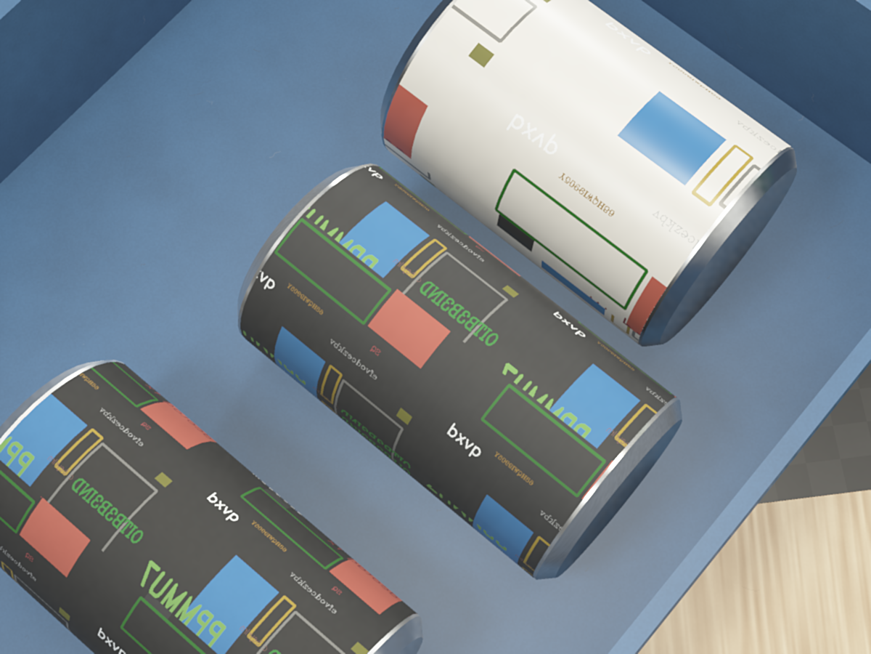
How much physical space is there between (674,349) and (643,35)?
0.115m

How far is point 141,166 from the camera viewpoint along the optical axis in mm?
542

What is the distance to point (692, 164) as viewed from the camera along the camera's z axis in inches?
18.13

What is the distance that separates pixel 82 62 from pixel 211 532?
0.593 ft

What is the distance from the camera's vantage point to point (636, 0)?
1.854ft

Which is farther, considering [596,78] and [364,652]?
[596,78]

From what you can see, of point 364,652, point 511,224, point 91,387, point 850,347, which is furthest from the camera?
point 850,347

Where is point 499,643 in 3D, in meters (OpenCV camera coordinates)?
(0.019, 0.094, 0.487)

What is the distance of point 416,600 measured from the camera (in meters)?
0.491

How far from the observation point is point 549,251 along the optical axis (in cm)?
48.3

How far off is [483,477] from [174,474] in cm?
8.4

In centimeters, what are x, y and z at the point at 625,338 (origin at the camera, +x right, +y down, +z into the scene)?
(6.1, 0.4, 52.1)

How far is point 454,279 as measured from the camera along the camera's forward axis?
1.505ft

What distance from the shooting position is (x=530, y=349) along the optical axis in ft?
1.478

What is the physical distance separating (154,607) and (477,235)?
172mm

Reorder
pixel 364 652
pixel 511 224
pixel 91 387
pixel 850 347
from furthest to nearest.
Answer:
pixel 850 347, pixel 511 224, pixel 91 387, pixel 364 652

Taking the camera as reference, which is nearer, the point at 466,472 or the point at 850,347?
the point at 466,472

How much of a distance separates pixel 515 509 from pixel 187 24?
0.219 meters

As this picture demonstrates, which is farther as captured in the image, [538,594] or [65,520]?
[538,594]

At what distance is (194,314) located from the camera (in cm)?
52.3

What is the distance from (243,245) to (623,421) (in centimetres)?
15.3

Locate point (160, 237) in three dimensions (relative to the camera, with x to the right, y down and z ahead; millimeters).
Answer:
(-90, -29, 532)

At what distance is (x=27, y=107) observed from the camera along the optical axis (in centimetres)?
52.2
